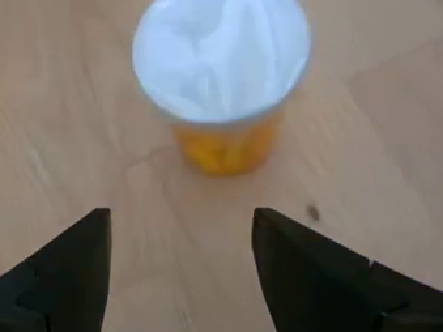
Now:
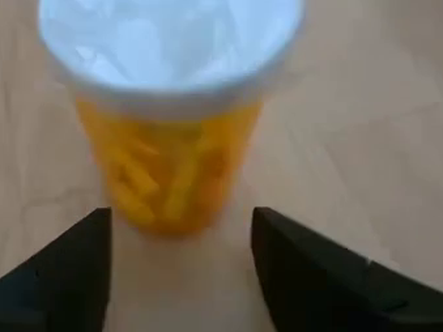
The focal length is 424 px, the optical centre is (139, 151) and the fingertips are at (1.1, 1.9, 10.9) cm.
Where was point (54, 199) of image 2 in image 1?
[142, 159]
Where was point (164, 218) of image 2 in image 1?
[225, 166]
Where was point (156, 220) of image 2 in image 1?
[220, 167]
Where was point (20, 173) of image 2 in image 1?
[113, 140]
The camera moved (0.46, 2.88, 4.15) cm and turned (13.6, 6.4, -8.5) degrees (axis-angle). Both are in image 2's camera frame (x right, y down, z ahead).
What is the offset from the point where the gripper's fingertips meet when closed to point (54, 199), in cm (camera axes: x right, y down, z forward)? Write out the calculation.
Match in image 1: (142, 159)
Lens distortion: small
Corrected for the turn = (142, 159) rotated by (-13.6, -6.4, 8.5) degrees = (85, 259)
Disparity in y = 259 - 199 = 60 px
Pixels from centre = 259 - 151 = 108 px
Depth = (focal length * move down - pixels from centre * move ahead) / disparity = (424 * 2.88 - 108 * 4.15) / 60 = (1221.12 - 448.2) / 60 = 772.92 / 60 = 12.9 cm
Right of the camera = (x - centre x) * depth / focal length = (54 - 139) * 12.9 / 424 = -2.6 cm
Down from the camera = (y - centre y) * depth / focal length = (199 - 151) * 12.9 / 424 = 1.5 cm
Offset = (right, down, depth) - fingertips = (-2.6, 1.5, 12.9) - (1.1, 1.9, 10.9) = (-3.7, -0.4, 2.0) cm
If I closed now, would that point be between the fingertips? no
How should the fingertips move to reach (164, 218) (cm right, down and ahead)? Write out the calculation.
Match in image 1: (225, 166)
Lens distortion: small
Corrected for the turn = (225, 166) rotated by (-13.6, -6.4, 8.5) degrees = (168, 278)
Disparity in y = 278 - 218 = 60 px
Pixels from centre = 278 - 151 = 127 px
Depth = (focal length * move down - pixels from centre * move ahead) / disparity = (424 * 2.88 - 127 * 4.15) / 60 = (1221.12 - 527.05) / 60 = 694.07 / 60 = 11.6 cm
Right of the camera = (x - centre x) * depth / focal length = (164 - 139) * 11.6 / 424 = 0.7 cm
Down from the camera = (y - centre y) * depth / focal length = (218 - 151) * 11.6 / 424 = 1.8 cm
Offset = (right, down, depth) - fingertips = (0.7, 1.8, 11.6) - (1.1, 1.9, 10.9) = (-0.4, -0.1, 0.7) cm
If I closed now, would that point be between the fingertips? maybe
